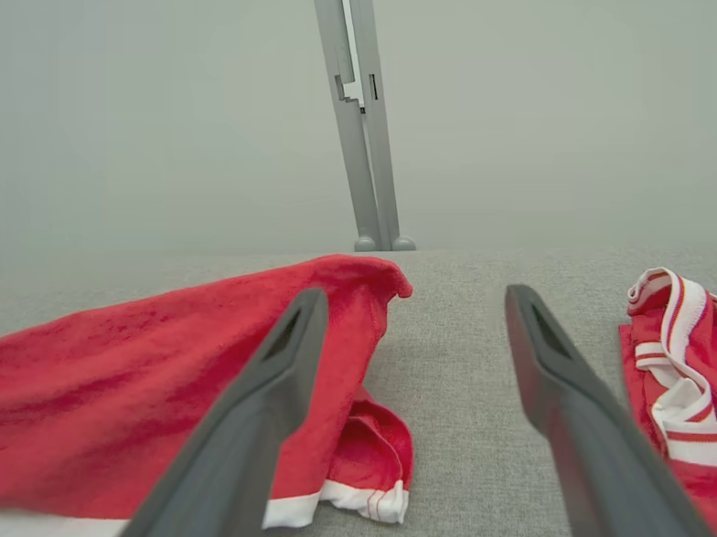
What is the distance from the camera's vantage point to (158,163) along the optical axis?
31.95 inches

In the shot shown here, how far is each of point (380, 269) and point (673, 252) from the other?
0.300 meters

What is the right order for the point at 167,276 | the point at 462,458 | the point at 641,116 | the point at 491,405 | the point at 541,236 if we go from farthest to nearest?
the point at 541,236 → the point at 641,116 → the point at 167,276 → the point at 491,405 → the point at 462,458

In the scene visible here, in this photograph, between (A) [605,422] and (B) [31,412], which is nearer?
(A) [605,422]

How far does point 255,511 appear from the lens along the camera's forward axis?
0.070 metres

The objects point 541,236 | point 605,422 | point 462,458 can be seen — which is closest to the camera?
point 605,422

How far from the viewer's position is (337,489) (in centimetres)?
22.3

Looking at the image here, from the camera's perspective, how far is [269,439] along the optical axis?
7.7 cm

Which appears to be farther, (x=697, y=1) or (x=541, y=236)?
(x=541, y=236)

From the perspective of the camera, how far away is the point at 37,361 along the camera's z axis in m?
0.271

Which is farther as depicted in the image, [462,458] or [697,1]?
[697,1]

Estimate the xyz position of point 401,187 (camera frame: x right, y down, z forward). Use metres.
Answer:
(0.070, -0.129, 0.717)

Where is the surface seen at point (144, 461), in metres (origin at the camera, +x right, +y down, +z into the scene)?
(-0.108, 0.098, 0.238)

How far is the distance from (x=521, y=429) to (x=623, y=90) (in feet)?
1.707

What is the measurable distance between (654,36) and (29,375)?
698 millimetres

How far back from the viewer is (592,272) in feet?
1.207

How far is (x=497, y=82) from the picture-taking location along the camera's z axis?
59.6 centimetres

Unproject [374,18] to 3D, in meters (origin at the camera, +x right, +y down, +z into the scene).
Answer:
(0.022, -0.336, 0.602)

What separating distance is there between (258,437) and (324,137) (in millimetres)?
682

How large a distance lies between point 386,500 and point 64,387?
6.95 inches

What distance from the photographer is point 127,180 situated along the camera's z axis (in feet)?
2.779

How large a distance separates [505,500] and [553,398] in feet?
0.537

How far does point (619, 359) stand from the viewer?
0.273 metres
